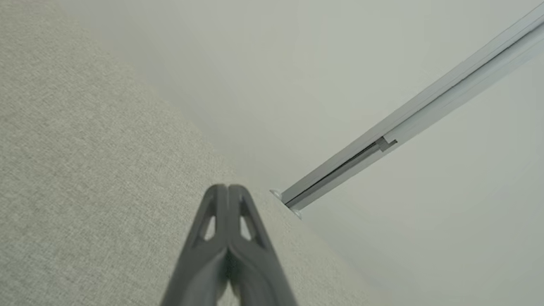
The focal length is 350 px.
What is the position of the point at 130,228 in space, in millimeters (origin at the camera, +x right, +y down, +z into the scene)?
(-99, 53, 229)

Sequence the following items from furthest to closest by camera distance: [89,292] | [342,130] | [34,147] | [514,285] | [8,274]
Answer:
[514,285] > [342,130] > [34,147] > [89,292] > [8,274]

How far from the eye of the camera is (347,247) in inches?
34.05

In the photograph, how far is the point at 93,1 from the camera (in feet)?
2.113

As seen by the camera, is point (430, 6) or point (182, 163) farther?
point (430, 6)

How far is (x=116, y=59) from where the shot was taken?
39.7 centimetres

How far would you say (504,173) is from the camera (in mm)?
751

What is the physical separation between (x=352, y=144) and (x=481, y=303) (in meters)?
0.574

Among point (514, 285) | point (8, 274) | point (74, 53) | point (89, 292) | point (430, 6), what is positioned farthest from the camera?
point (514, 285)

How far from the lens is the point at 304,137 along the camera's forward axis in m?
0.743

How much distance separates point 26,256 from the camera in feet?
0.544

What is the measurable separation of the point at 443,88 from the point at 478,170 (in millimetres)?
201

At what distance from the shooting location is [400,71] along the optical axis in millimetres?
674

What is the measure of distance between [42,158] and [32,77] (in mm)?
85

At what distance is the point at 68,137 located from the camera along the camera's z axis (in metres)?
0.242

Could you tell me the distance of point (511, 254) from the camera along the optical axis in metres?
0.840

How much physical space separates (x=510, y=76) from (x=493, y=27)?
0.320 feet

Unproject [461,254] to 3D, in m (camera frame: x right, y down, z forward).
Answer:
(0.447, 0.241, 0.849)

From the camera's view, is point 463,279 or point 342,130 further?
point 463,279

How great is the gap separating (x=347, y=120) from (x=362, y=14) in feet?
0.645

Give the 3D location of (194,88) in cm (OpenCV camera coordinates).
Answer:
(-16.1, -13.3, 70.8)

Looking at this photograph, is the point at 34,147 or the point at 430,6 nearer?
the point at 34,147

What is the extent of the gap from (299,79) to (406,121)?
0.229 meters
